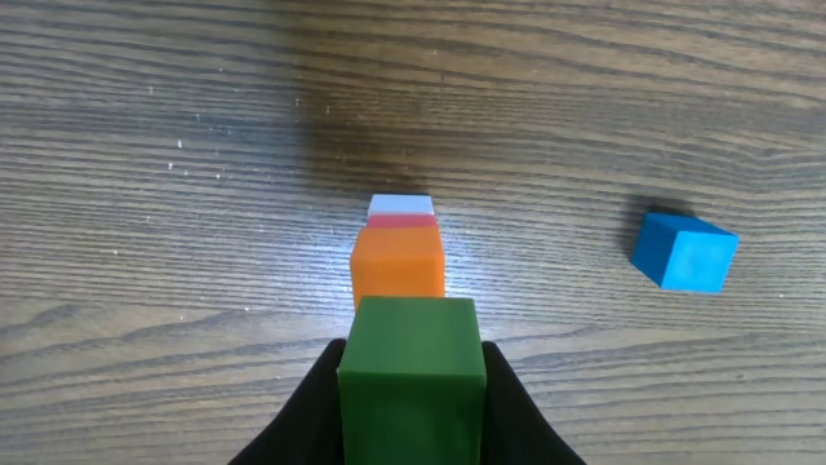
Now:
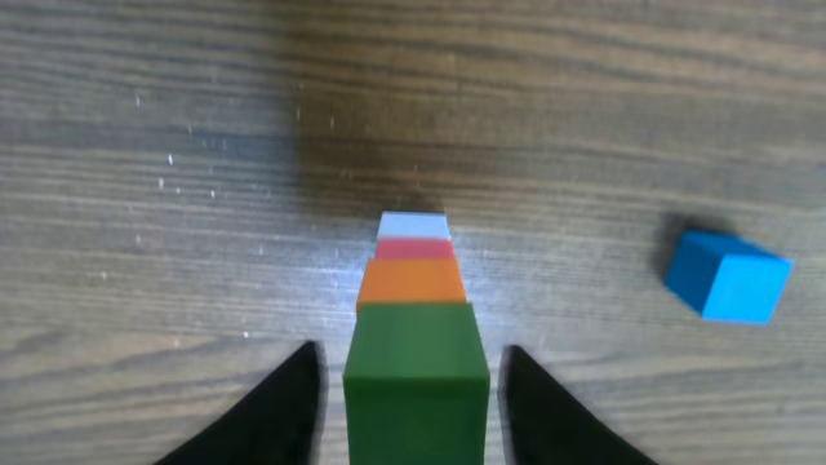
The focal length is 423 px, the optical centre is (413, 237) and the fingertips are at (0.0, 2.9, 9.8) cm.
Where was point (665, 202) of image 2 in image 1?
[629, 185]
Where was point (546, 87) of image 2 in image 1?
[520, 79]
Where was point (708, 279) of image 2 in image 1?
[666, 254]
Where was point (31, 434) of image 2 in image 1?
[42, 405]
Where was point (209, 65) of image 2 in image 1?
[216, 57]
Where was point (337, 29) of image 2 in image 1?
[332, 25]
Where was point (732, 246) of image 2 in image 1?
[689, 225]
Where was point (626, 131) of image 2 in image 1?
[592, 119]
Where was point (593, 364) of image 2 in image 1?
[568, 337]
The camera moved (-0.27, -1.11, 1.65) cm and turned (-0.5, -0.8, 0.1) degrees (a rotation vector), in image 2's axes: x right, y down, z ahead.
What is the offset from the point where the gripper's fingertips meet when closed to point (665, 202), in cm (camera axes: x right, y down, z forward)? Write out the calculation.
In image 1: (629, 185)
Lens distortion: small
Without the rotation = (629, 185) rotated by (0.5, 0.8, -0.1) degrees = (637, 180)
Shift in x = 637 - 665 = -28 px
Pixels from centre = 637 - 413 = 224 px
Depth = (focal length * move right - pixels from centre * move ahead) / shift = (423 * (-0.27) - 224 * 1.65) / (-28) = (-114.21 - 369.6) / (-28) = -483.81 / (-28) = 17.3 cm
Right of the camera = (x - centre x) * depth / focal length = (665 - 413) * 17.3 / 423 = 10.3 cm
Down from the camera = (y - centre y) * depth / focal length = (202 - 237) * 17.3 / 423 = -1.4 cm
Offset = (right, down, depth) - fingertips = (10.3, -1.4, 17.3) - (0.0, 2.9, 9.8) = (10.3, -4.3, 7.5) cm
Is that point where the fingertips would close? no
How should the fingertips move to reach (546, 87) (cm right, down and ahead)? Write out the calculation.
In image 1: (520, 79)
Lens distortion: small
Without the rotation = (520, 79) rotated by (0.5, 0.8, -0.1) degrees = (526, 74)
Shift in x = 526 - 546 = -20 px
Pixels from centre = 526 - 413 = 113 px
Depth = (focal length * move right - pixels from centre * move ahead) / shift = (423 * (-0.27) - 113 * 1.65) / (-20) = (-114.21 - 186.45) / (-20) = -300.66 / (-20) = 15.0 cm
Right of the camera = (x - centre x) * depth / focal length = (546 - 413) * 15.0 / 423 = 4.7 cm
Down from the camera = (y - centre y) * depth / focal length = (87 - 237) * 15.0 / 423 = -5.3 cm
Offset = (right, down, depth) - fingertips = (4.7, -5.3, 15.0) - (0.0, 2.9, 9.8) = (4.7, -8.2, 5.2) cm
Is that point where the fingertips would close? no
